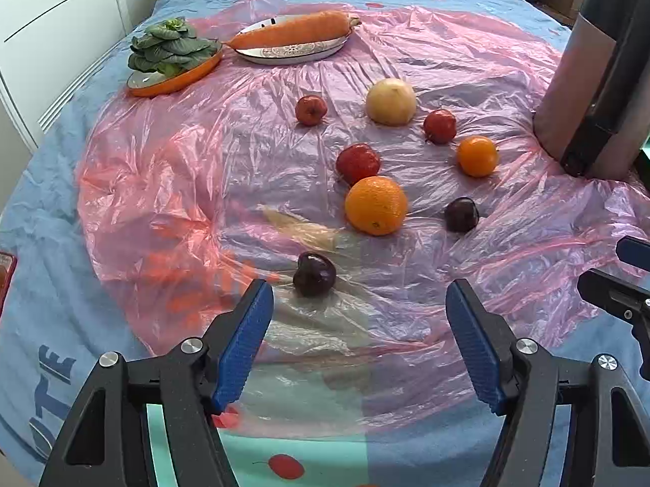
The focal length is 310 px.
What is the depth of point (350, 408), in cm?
15.1
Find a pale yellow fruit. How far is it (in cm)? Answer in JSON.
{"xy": [392, 98], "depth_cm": 28.6}
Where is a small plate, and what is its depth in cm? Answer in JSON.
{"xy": [301, 53], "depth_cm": 39.9}
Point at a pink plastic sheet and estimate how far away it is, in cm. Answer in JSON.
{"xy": [206, 190], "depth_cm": 23.7}
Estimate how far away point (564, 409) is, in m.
0.134
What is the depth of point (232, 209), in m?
0.231
